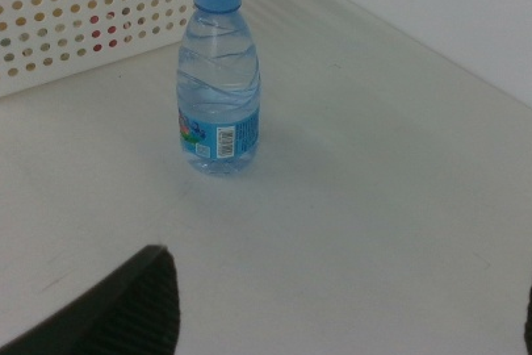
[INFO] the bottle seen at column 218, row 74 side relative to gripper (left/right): Left.
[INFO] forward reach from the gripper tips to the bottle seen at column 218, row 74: 31 centimeters.
